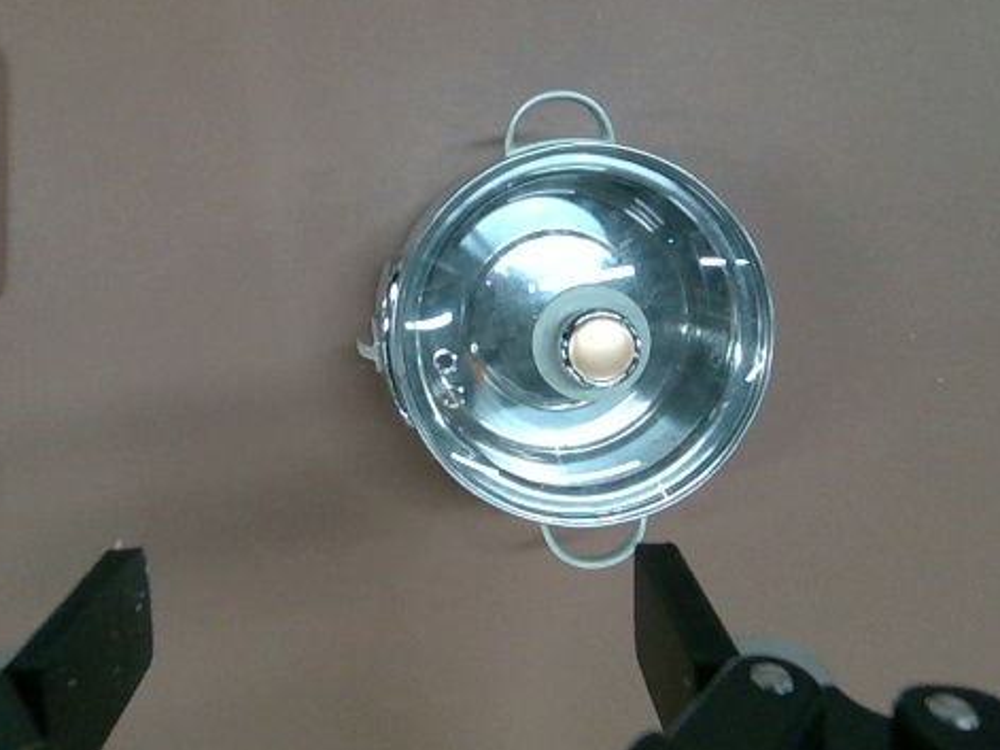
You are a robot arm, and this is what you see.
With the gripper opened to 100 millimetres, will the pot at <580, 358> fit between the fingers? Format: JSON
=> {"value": false}
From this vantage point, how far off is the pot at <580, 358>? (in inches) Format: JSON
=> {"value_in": 18.2}
